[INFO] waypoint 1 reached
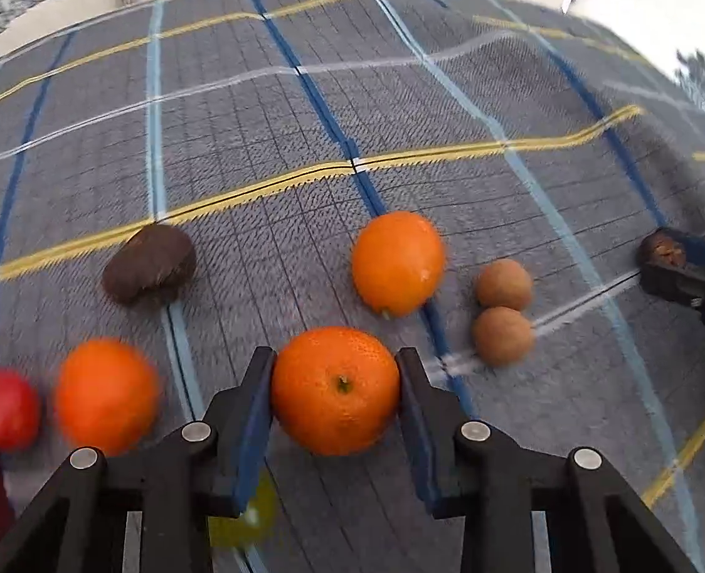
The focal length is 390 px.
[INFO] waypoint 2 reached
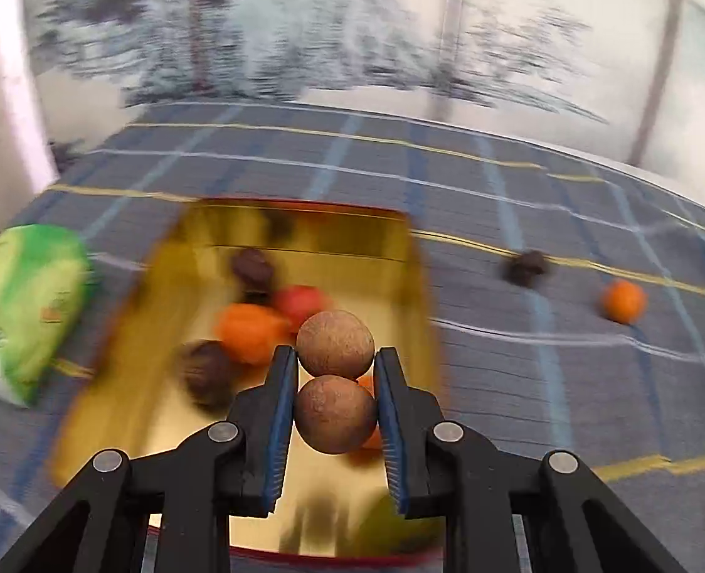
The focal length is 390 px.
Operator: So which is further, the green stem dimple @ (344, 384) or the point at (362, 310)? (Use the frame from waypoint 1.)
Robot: The point at (362, 310)
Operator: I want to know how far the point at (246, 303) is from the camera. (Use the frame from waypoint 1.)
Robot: 6.0 in
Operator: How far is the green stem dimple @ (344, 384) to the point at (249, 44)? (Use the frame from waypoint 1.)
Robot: 10.6 in
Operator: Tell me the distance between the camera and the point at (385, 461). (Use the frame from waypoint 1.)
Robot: 5.0 in
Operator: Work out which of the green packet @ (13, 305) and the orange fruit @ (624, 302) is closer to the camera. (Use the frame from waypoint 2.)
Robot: The green packet
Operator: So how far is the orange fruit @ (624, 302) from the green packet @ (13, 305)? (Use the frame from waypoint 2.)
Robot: 18.1 in
